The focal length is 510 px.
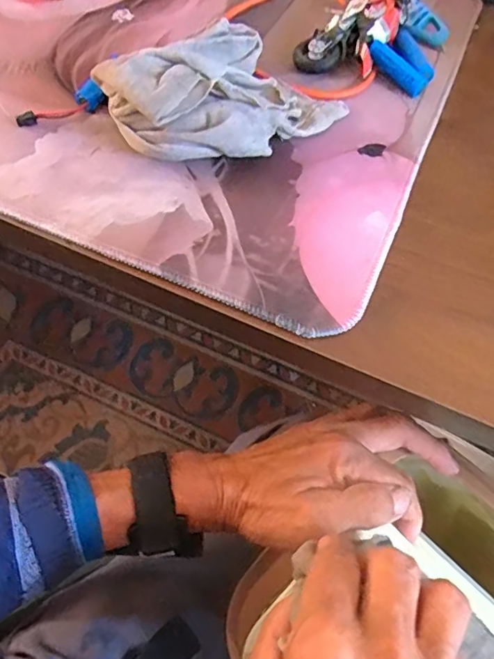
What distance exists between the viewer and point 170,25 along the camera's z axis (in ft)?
1.379

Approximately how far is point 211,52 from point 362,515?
1.009 ft

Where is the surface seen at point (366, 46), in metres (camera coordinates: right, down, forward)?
(0.088, -0.209, 0.376)

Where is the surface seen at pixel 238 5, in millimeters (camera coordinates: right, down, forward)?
(-7, -273, 431)

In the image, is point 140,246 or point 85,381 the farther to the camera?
point 85,381

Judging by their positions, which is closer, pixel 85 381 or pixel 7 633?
pixel 7 633

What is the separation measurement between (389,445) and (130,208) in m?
0.226

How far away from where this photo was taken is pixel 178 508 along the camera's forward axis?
0.299 meters

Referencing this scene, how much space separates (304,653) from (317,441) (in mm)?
136

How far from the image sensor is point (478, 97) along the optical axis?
0.391 meters

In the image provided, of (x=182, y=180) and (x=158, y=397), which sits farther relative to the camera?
(x=158, y=397)

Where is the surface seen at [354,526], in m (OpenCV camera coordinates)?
(0.060, 0.109, 0.283)

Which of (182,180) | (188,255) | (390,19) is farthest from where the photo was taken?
(390,19)

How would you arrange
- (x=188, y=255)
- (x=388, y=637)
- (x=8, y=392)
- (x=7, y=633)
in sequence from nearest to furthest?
(x=388, y=637), (x=188, y=255), (x=7, y=633), (x=8, y=392)

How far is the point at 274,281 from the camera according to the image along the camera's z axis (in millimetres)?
292

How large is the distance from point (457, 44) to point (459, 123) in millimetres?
95

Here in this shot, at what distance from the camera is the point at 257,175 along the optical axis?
334 mm

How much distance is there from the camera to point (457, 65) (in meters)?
0.405

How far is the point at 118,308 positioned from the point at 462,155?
3.096 ft

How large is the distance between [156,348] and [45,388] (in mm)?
243

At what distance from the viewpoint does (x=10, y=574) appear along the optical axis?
0.272 metres

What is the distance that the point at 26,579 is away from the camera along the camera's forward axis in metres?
0.277

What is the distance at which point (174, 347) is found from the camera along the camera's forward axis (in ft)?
3.696
